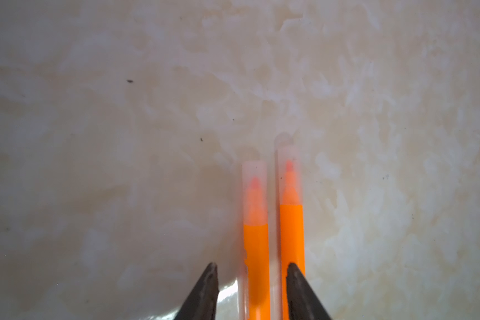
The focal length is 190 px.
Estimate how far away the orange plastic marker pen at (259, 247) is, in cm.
11.9
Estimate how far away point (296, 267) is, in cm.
8.7
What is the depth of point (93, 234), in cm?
9.4
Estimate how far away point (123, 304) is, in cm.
9.7
